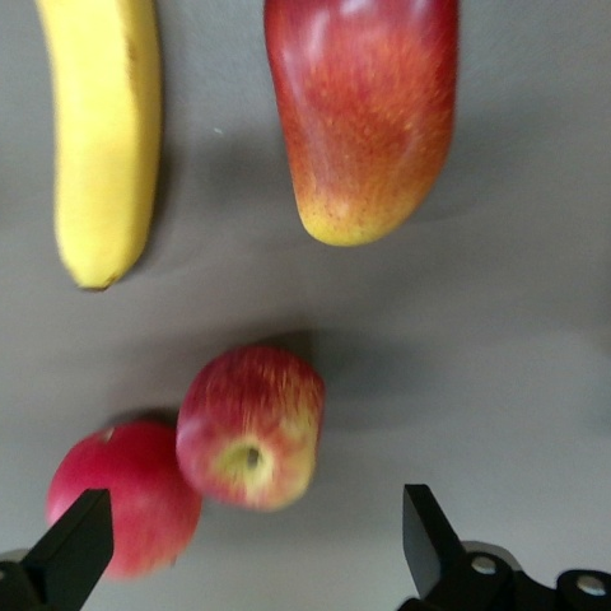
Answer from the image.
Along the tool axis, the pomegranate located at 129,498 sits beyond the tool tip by 0.064 m.
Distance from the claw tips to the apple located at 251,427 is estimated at 0.044 m.
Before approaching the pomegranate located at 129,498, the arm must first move 0.066 m to the left and 0.032 m down.
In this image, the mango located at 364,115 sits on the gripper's right.
